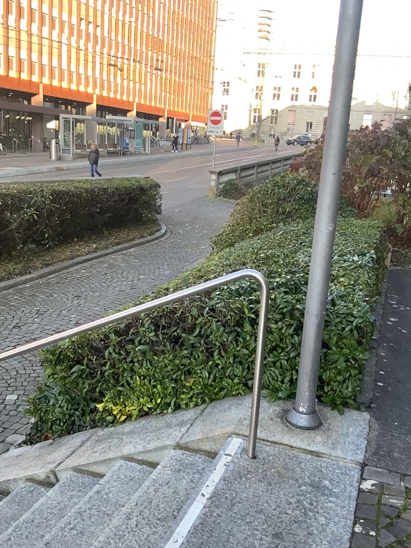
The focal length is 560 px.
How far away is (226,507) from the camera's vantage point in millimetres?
2462

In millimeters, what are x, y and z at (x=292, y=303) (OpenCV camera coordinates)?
(643, 219, 4134)

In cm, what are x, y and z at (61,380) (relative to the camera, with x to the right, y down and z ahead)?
(-108, 80, 428)

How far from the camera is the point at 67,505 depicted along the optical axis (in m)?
3.03

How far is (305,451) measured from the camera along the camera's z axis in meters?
2.95

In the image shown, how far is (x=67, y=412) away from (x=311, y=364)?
6.65 feet

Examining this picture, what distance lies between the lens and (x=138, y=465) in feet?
10.5

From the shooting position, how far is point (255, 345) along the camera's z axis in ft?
8.73

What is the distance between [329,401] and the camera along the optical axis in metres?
3.44

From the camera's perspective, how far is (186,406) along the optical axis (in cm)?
381

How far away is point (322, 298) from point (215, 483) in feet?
3.85

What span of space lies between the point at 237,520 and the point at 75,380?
220 cm

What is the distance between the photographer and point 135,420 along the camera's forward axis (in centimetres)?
389

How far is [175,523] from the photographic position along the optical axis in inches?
97.1

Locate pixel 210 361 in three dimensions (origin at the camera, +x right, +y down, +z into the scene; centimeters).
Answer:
(3, 60, 381)
